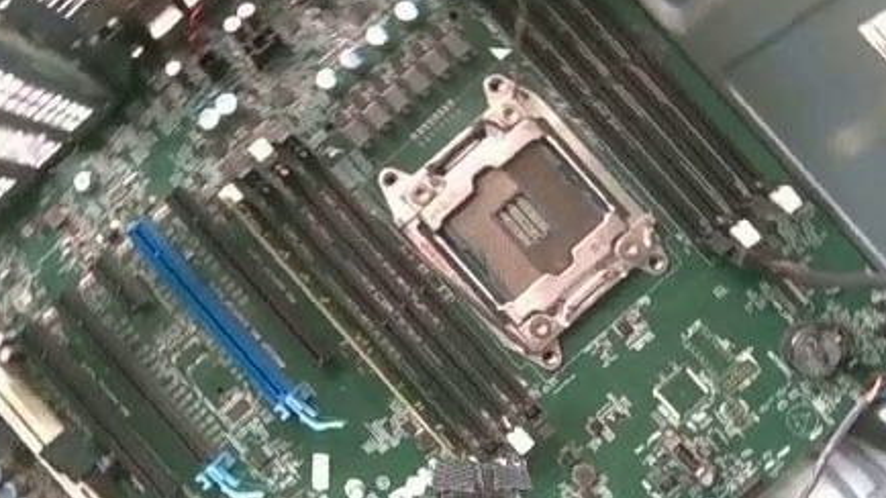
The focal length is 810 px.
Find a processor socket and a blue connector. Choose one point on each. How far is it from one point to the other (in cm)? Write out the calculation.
Processor socket: at (517, 215), depth ~ 31.8 cm
Blue connector: at (290, 399), depth ~ 30.7 cm
Gap in the image plane ~ 11.2 cm
Depth gap = 31.8 - 30.7 = 1.1 cm
Distance = sqrt(gap in the image plane**2 + depth gap**2) = sqrt(11.2**2 + 1.1**2) = 11.3 cm
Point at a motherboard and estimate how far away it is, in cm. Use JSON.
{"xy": [425, 211], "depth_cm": 31.6}
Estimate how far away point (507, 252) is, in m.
0.32
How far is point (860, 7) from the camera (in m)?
0.21
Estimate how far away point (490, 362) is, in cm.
31.4
